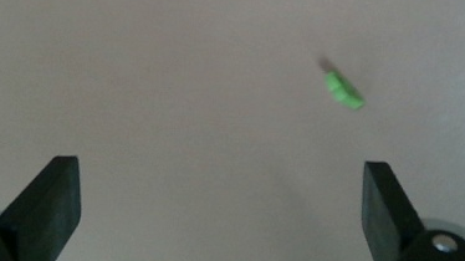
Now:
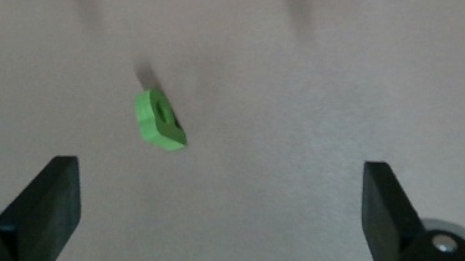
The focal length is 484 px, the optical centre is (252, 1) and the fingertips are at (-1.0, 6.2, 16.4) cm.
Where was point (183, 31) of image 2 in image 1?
[341, 28]
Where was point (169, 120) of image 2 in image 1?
[349, 88]
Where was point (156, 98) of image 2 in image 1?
[338, 76]
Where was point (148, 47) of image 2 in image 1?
[321, 45]
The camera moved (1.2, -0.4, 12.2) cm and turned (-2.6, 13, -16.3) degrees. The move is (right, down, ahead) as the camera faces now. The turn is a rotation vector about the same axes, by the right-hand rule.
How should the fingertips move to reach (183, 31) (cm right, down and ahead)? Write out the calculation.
Match in image 1: (341, 28)
Lens distortion: small
Corrected for the turn = (341, 28) rotated by (2.6, -13, 16.3) degrees = (224, 14)
Shift in x = 224 - 183 = 41 px
Pixels from centre = 224 - 252 = -28 px
Depth = (focal length · move right - pixels from centre · move ahead) / shift = (484 · 1.2 - (-28) · 12.2) / 41 = (580.8 - (-341.6)) / 41 = 922.4 / 41 = 22.5 cm
Right of the camera = (x - centre x) · depth / focal length = (183 - 252) · 22.5 / 484 = -3.2 cm
Down from the camera = (y - centre y) · depth / focal length = (31 - 1) · 22.5 / 484 = 1.4 cm
From the fingertips = (right, down, depth) - fingertips = (-3.2, 1.4, 22.5) - (-1.0, 6.2, 16.4) = (-2.2, -4.8, 6.1) cm
Between the fingers? no
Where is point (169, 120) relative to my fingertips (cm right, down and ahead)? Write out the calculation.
Match in image 1: (349, 88)
Lens distortion: small
Corrected for the turn = (349, 88) rotated by (2.6, -13, 16.3) degrees = (215, 72)
Shift in y = 72 - 120 = -48 px
Pixels from centre = 72 - 1 = 71 px
Depth = (focal length · move down - pixels from centre · move ahead) / shift = (484 · (-0.4) - 71 · 12.2) / (-48) = (-193.6 - 866.2) / (-48) = -1059.8 / (-48) = 22.1 cm
Right of the camera = (x - centre x) · depth / focal length = (169 - 252) · 22.1 / 484 = -3.8 cm
Down from the camera = (y - centre y) · depth / focal length = (120 - 1) · 22.1 / 484 = 5.4 cm
From the fingertips = (right, down, depth) - fingertips = (-3.8, 5.4, 22.1) - (-1.0, 6.2, 16.4) = (-2.8, -0.8, 5.7) cm
Between the fingers? no
